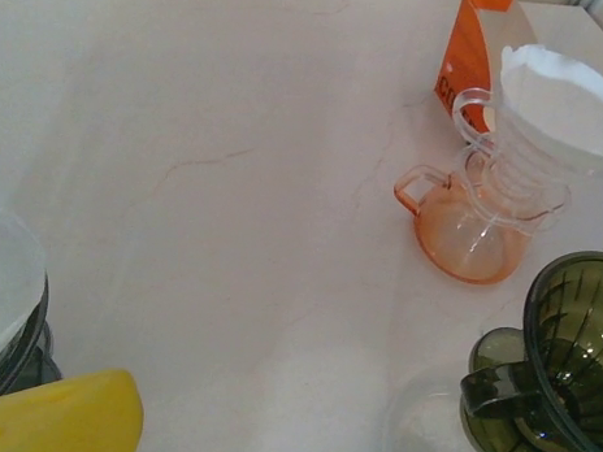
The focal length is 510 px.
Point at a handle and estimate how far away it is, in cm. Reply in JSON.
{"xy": [500, 391], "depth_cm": 20.1}
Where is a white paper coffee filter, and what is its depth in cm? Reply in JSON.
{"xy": [1, 255], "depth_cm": 17.1}
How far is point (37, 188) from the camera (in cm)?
37.6
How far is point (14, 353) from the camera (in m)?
0.16
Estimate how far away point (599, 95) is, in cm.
35.8
